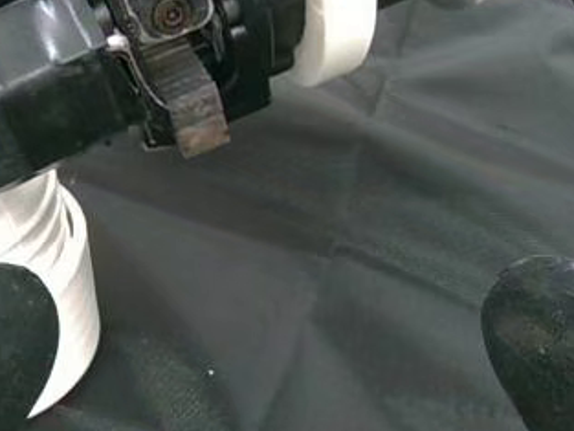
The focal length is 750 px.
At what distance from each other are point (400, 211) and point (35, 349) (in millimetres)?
176

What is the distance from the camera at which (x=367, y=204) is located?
9.74 inches

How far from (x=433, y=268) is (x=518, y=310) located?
14.0cm

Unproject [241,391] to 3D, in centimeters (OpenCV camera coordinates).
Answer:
(-1.2, 4.7, 19.5)

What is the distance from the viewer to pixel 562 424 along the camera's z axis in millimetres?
80

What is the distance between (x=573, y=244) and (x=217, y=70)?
165 mm

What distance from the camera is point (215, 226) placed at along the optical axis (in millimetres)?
234

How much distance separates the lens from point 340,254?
9.13 inches

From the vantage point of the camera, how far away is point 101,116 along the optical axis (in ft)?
0.340

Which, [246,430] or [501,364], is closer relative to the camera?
[501,364]

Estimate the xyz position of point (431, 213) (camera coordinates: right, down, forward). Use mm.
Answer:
(46, 0, 247)

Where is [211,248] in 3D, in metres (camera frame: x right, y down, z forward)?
(-0.023, 0.010, 0.228)

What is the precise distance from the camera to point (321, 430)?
0.624 ft

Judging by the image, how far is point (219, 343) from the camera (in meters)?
0.205

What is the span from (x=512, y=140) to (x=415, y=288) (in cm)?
8.1

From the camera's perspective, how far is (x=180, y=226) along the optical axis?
0.232 meters

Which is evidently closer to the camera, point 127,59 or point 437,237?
point 127,59

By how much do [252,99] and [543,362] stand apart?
0.060 metres

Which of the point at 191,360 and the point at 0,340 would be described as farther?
the point at 191,360

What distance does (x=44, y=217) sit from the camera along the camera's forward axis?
0.483ft

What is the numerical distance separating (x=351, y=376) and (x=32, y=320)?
0.426 ft
